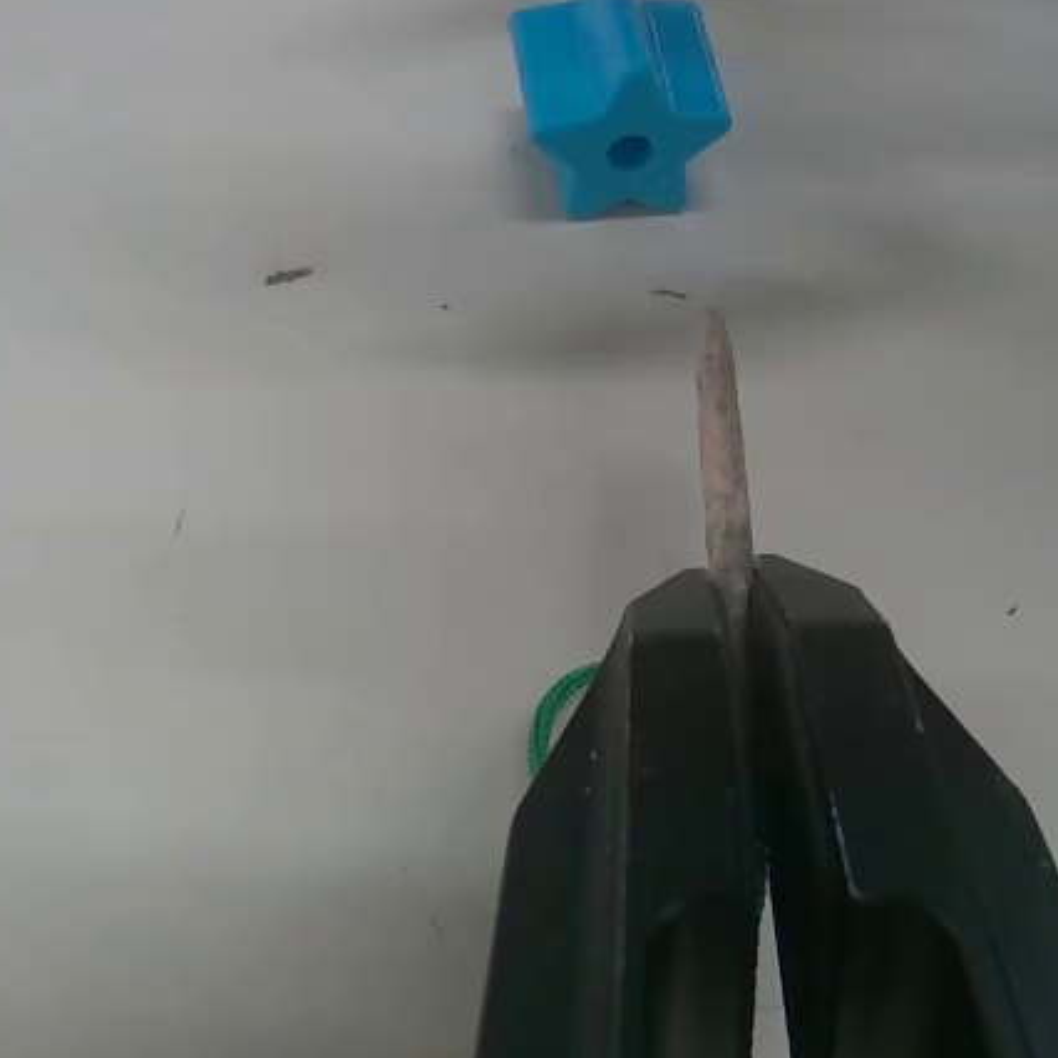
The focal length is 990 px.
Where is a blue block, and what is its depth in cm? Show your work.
Pixel: (617, 135)
Opposite edges: (526, 130), (719, 73)
Size in pixels = sqrt((719 - 526)^2 + (130 - 73)^2) = 201 px
Actual size ≈ 3.1 cm
Depth = focal length * actual size / size in pixels = 990 * 3.1 / 201 = 15.3 cm
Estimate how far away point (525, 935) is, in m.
0.061
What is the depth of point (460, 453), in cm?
13.4
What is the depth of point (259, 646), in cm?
11.8
